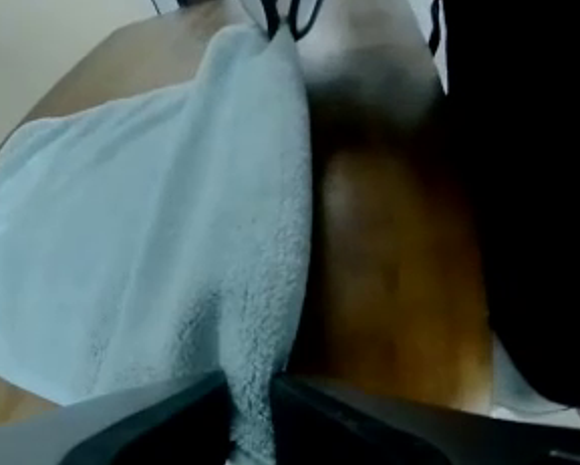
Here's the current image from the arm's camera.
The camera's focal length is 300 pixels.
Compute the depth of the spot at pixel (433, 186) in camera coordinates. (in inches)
approx. 7.0 inches

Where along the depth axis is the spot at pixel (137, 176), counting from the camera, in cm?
approx. 22.3 centimetres

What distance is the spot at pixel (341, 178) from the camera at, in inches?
approx. 7.6 inches

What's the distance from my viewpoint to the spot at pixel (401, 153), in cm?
approx. 19.7 centimetres

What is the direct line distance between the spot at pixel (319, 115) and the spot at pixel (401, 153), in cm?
approx. 7.4 centimetres

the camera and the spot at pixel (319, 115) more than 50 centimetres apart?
no

